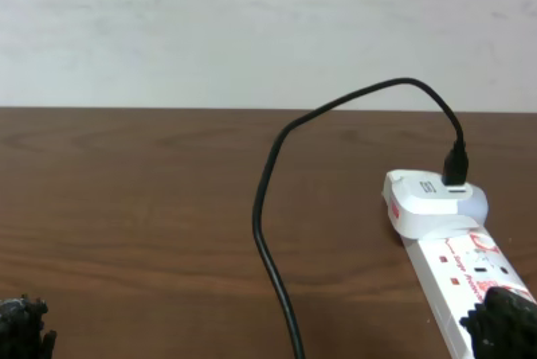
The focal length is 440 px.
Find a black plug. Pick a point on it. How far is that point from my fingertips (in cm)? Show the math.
Where the fingertips would meet: pixel (246, 337), depth ≈ 9.5 cm
Black plug: pixel (455, 170), depth ≈ 33.9 cm
Ahead = object depth - fingertip depth = 33.9 - 9.5 = 24.4 cm
Right of the fingertips ≈ 16.3 cm
Down from the fingertips ≈ -4.0 cm
Straight-line distance = √(ahead² + right² + down²) = √(24.4² + 16.3² + (-4.0)²) = 29.6 cm
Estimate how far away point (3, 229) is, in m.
0.39
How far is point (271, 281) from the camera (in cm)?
33.0
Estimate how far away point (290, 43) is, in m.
0.58
